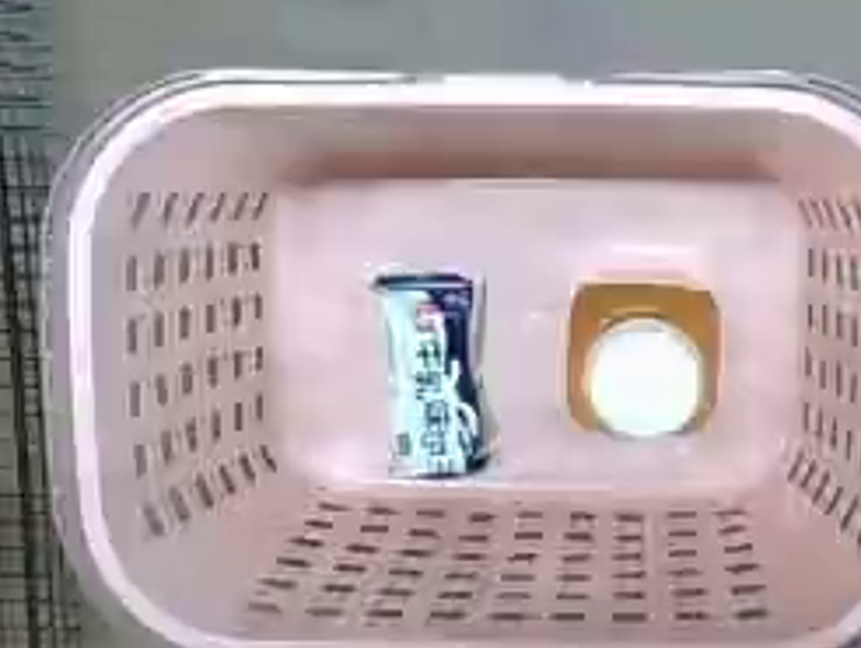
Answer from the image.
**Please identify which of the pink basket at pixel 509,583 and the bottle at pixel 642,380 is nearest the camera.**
bottle

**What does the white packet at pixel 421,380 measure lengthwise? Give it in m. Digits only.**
0.089

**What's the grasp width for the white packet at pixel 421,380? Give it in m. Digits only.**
0.037

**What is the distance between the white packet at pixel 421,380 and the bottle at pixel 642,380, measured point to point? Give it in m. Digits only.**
0.171

